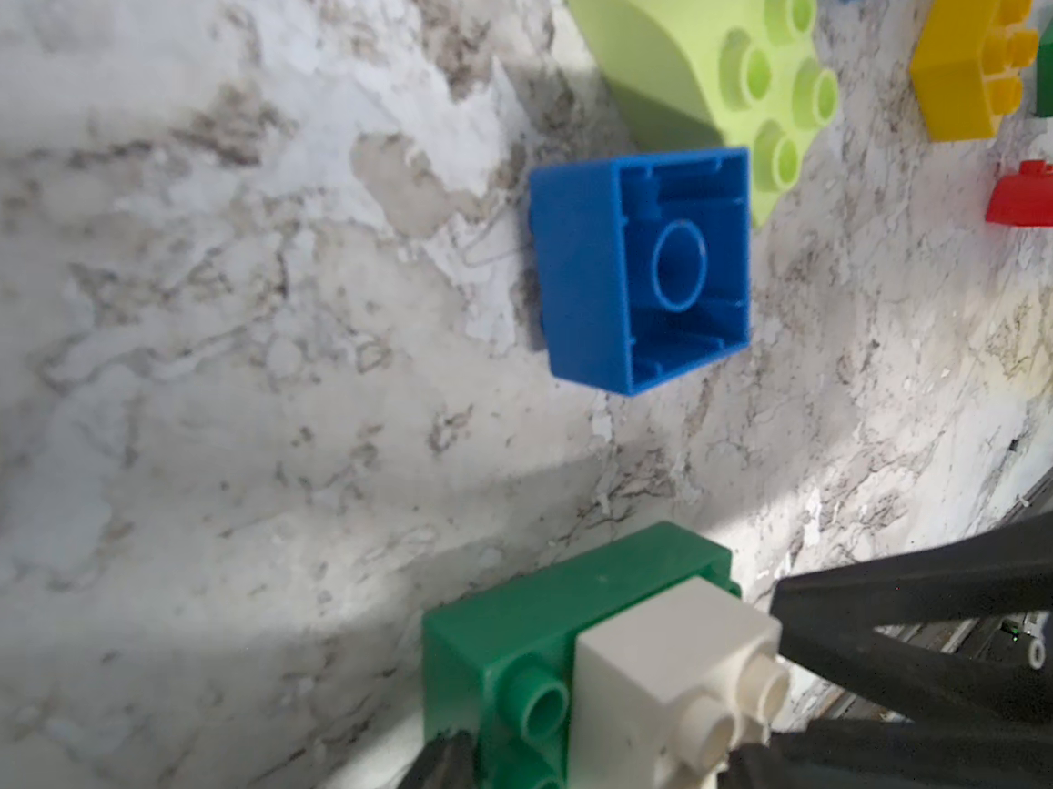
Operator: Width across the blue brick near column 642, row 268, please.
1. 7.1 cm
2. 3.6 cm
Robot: 2
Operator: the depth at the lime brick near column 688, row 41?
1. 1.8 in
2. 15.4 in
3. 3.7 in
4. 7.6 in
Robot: 3
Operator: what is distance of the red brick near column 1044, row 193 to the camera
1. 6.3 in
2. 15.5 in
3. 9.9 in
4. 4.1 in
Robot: 3
